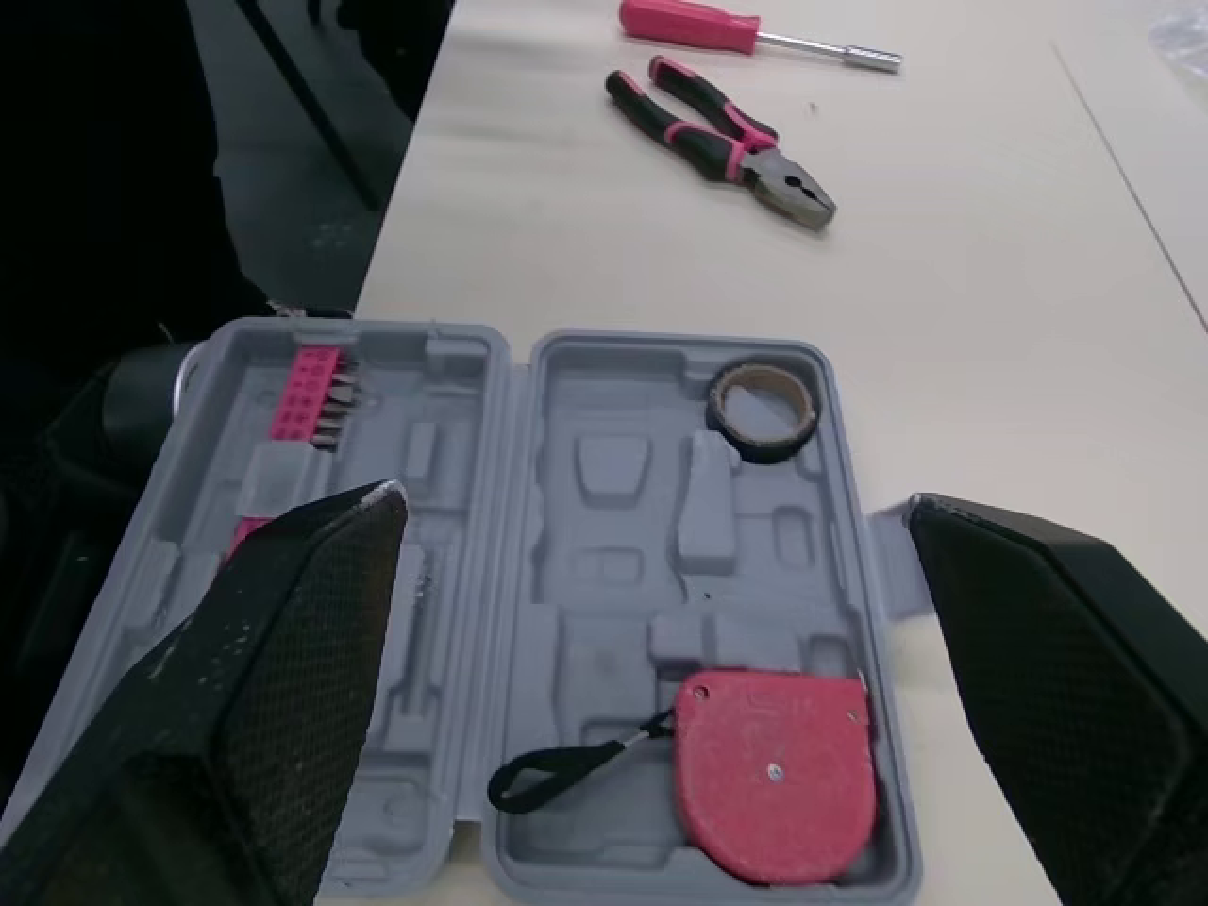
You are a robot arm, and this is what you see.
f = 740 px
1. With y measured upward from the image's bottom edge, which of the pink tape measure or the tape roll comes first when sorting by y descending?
The tape roll
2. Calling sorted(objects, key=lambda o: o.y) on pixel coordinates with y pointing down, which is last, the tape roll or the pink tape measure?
The pink tape measure
